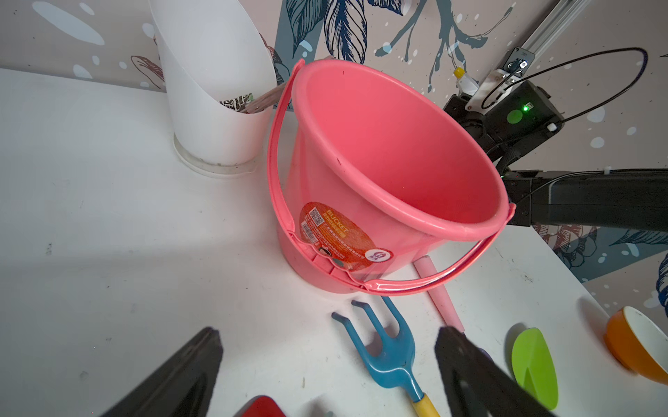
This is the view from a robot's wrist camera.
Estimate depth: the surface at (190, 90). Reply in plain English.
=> Approximately 8.9 inches.
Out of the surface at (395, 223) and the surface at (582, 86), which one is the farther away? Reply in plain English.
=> The surface at (582, 86) is farther.
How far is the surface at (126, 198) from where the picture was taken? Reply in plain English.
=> The camera is 10.2 inches from the surface at (126, 198).
